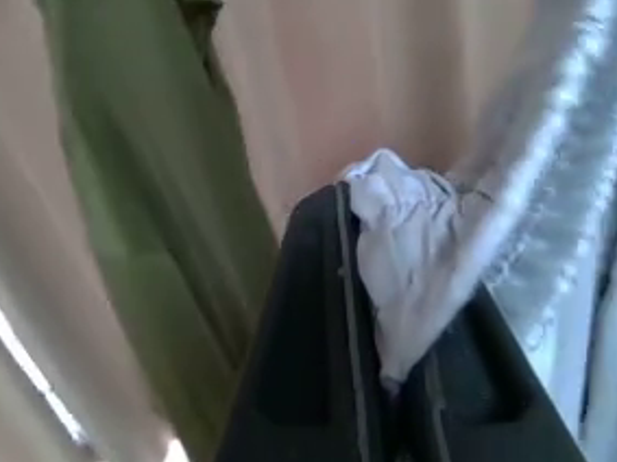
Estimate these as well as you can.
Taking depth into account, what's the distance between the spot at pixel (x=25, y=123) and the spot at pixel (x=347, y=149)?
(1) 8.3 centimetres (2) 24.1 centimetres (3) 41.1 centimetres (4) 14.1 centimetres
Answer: 3
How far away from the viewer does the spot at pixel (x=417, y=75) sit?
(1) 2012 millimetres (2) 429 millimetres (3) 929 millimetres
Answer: 3
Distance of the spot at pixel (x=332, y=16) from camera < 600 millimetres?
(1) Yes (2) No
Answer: 2
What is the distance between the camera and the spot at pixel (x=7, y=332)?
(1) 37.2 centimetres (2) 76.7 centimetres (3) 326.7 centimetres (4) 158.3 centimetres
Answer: 2
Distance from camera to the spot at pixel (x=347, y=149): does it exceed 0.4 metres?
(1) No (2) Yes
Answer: 2
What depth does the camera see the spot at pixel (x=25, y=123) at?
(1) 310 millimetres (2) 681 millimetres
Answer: 2
